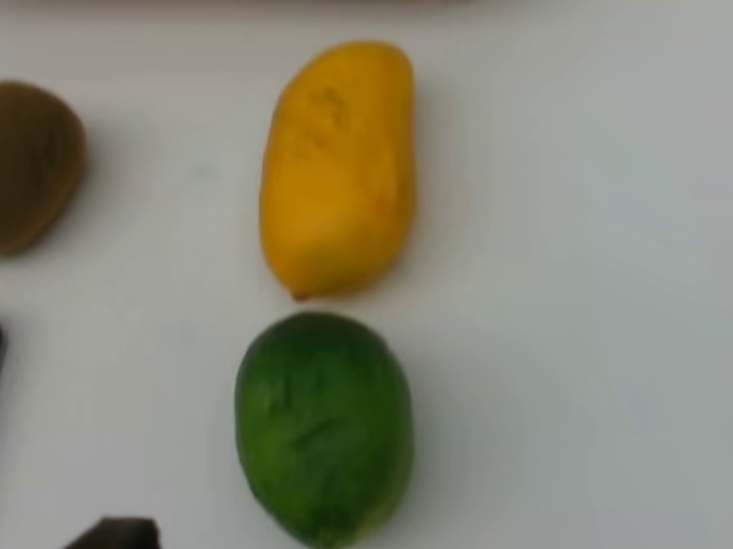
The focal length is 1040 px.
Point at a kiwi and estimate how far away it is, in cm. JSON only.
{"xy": [4, 164], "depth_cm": 41.0}
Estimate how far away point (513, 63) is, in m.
0.470
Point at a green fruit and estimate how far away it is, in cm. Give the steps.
Pixel: (322, 395)
Edge pixels: (237, 431), (410, 431)
Span in the image = 410 − 237 = 173 px
Actual span ≈ 5.5 cm
Distance = focal length × actual span / span in the image = 1040 × 5.5 / 173 = 33.1 cm
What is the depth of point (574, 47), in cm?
47.4
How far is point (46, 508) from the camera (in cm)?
37.6
